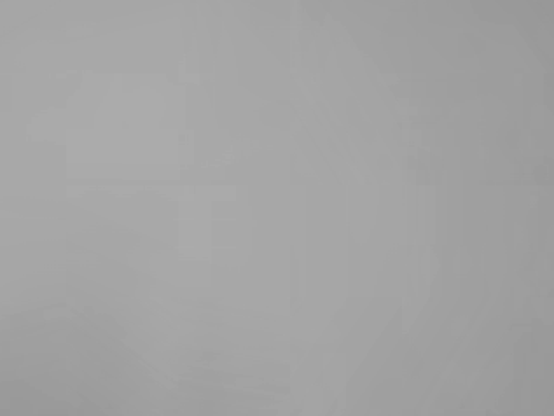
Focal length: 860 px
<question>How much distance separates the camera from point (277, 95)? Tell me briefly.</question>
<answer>I'd say 55.6 centimeters.</answer>
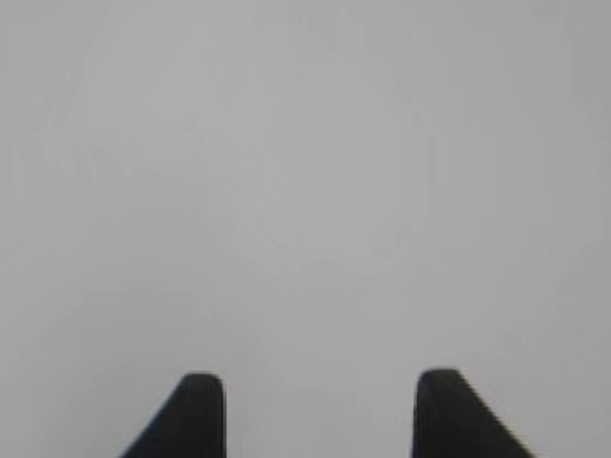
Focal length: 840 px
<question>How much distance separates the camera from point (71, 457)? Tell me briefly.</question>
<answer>I'd say 36.6 centimeters.</answer>
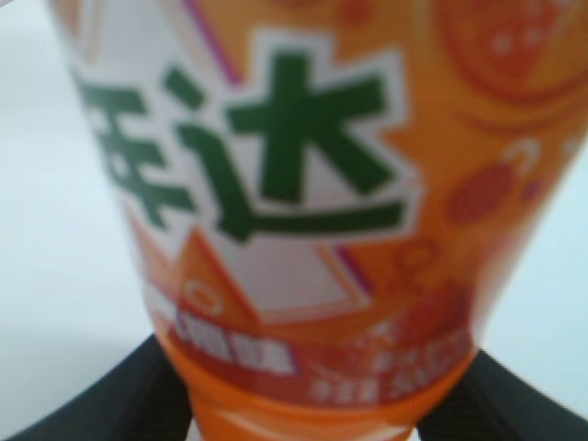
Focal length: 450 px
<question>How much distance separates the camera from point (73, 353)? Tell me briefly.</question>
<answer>I'd say 17.1 centimeters.</answer>
